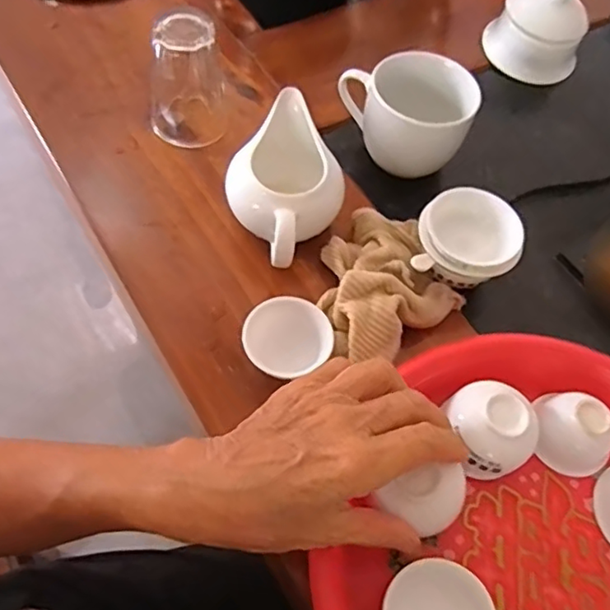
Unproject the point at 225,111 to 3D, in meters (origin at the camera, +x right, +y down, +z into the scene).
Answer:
(-0.063, -0.152, 0.481)

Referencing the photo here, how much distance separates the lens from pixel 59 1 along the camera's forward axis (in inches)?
22.03

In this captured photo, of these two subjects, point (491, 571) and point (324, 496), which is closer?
point (324, 496)

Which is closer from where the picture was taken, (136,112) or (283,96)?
(283,96)

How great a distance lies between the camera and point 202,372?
372mm

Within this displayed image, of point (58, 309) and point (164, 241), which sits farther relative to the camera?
point (58, 309)

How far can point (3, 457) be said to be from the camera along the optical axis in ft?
0.956

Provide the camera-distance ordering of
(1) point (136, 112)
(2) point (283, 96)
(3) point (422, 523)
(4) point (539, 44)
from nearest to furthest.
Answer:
1. (3) point (422, 523)
2. (2) point (283, 96)
3. (1) point (136, 112)
4. (4) point (539, 44)

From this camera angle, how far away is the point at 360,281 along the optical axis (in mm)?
368

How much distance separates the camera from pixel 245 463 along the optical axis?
0.266 m

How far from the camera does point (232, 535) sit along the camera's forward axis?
0.256m

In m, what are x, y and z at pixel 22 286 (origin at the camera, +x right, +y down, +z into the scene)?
(-0.573, -0.036, 1.200)

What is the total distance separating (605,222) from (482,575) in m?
0.309

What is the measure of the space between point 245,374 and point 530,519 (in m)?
0.186

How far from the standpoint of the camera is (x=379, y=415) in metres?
0.280

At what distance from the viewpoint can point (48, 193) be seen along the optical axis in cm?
132.7

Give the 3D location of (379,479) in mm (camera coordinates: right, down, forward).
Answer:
(33, 77, 261)

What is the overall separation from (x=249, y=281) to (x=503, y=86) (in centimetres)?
32.2

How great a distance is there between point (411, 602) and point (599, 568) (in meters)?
0.115

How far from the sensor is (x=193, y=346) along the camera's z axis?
0.380 metres

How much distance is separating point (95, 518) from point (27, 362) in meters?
0.941

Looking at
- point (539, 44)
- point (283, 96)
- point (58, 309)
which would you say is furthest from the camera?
point (58, 309)

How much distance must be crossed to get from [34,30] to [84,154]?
0.158m
